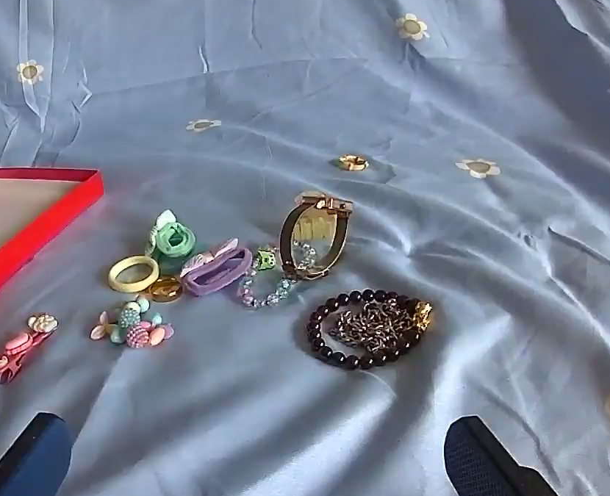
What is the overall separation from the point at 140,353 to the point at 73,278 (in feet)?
0.396

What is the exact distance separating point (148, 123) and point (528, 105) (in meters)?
0.521

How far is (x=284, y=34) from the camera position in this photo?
0.611 metres

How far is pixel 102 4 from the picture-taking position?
599 mm

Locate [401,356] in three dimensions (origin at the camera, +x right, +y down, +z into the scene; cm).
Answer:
(5.2, 5.7, 23.2)

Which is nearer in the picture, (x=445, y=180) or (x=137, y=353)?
(x=137, y=353)

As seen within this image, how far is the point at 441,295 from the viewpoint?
0.269 m

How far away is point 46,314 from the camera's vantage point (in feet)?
0.885

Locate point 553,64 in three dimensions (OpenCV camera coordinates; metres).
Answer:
(0.365, -0.270, 0.546)

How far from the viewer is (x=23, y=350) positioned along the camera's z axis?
236 millimetres

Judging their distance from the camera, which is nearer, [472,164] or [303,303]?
[303,303]

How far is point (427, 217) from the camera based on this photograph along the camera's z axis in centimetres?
34.1

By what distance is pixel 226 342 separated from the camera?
0.805ft

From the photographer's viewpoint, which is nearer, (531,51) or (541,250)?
(541,250)

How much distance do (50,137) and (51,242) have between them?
1.057 ft

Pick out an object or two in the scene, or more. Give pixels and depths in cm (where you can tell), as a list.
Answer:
- small gold ring (352,162)
- pink hair clip (18,349): 23.2 cm
- yellow bangle (133,273)
- watch (314,231): 33.3 cm
- chain (366,331)
- shallow red box (1,253): 30.7 cm

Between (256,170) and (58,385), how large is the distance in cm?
26.7

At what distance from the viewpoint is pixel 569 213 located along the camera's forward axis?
1.124 feet
